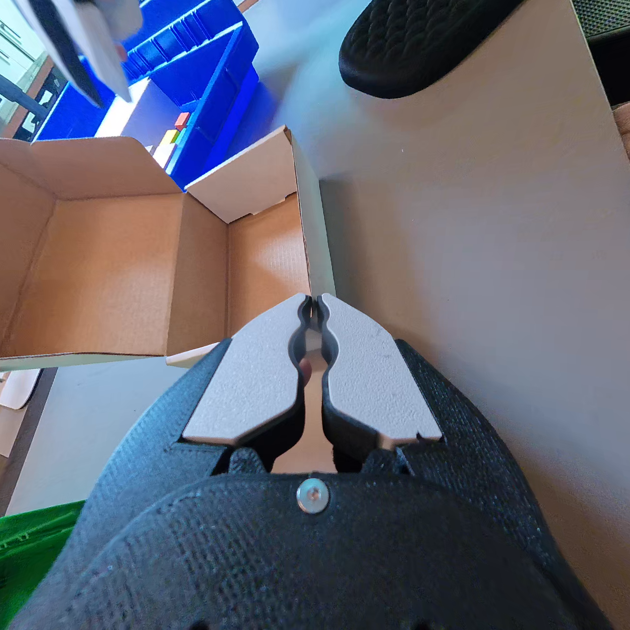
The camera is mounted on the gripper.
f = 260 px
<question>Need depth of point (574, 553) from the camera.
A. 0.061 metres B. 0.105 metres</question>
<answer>B</answer>
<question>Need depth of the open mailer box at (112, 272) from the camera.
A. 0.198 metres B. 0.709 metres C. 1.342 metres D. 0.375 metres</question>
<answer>A</answer>
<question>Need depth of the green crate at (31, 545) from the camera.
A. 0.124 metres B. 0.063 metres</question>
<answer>A</answer>
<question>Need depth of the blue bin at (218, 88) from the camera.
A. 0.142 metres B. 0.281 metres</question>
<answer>B</answer>
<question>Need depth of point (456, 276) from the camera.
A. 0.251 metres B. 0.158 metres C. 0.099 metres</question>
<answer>B</answer>
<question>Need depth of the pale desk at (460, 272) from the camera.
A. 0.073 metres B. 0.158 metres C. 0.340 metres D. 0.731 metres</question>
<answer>B</answer>
